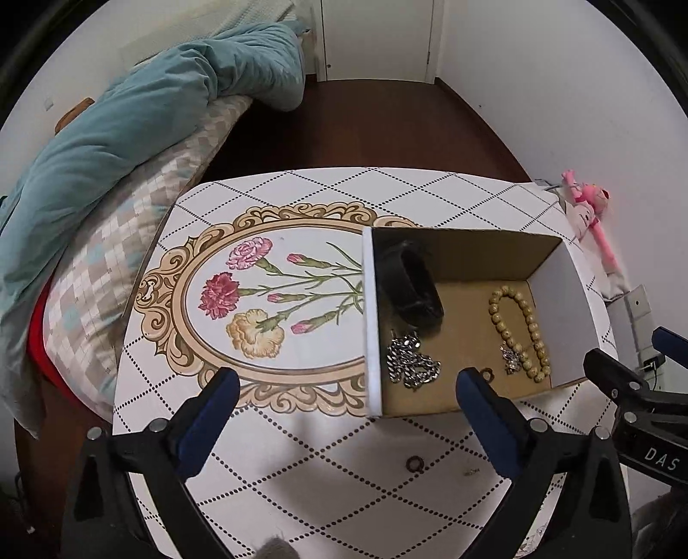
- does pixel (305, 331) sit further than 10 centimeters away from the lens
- yes
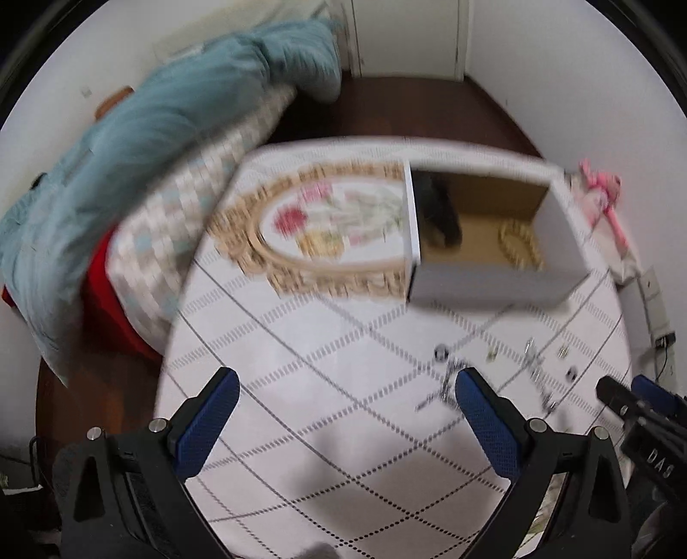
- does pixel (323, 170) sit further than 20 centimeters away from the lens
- yes
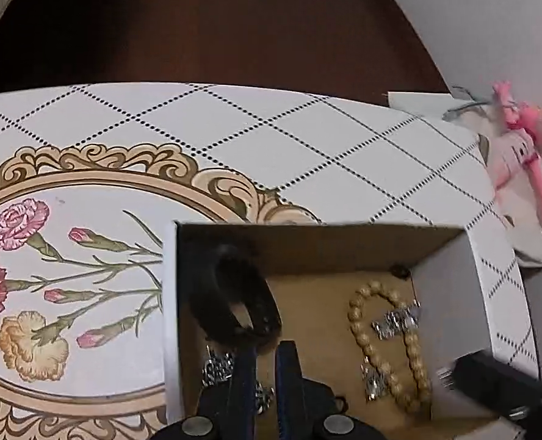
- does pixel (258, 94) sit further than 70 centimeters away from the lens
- no
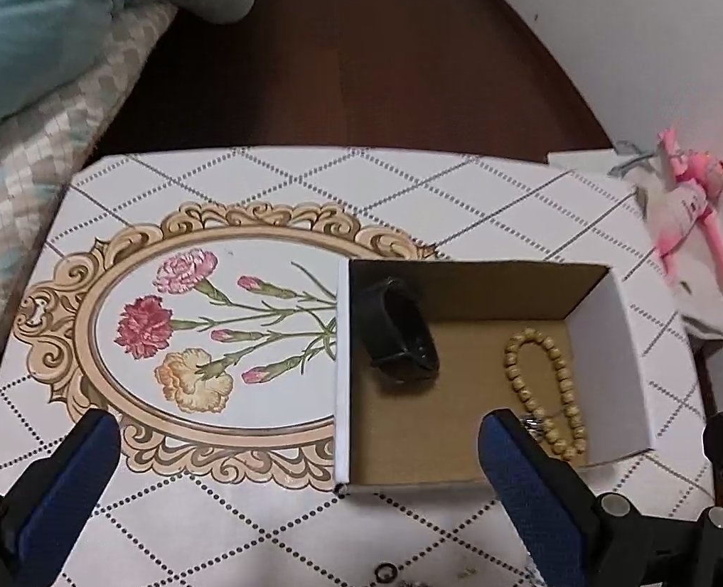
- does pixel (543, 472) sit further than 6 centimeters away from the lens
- yes
